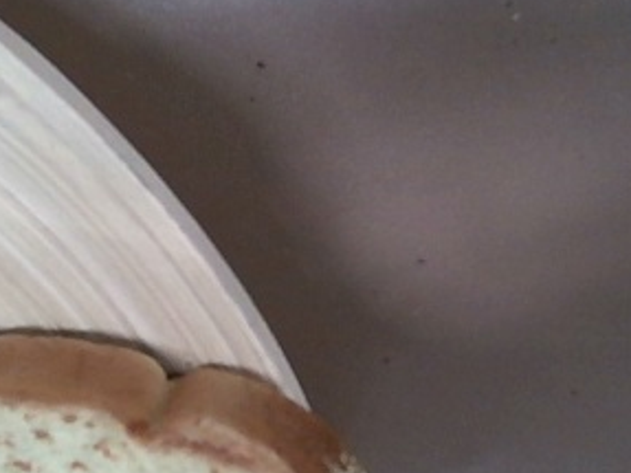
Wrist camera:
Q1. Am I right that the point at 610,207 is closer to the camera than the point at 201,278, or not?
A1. no

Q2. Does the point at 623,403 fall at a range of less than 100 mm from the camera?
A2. no

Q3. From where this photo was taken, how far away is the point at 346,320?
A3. roughly 171 mm

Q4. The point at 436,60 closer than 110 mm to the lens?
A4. no

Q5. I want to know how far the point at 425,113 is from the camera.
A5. roughly 159 mm

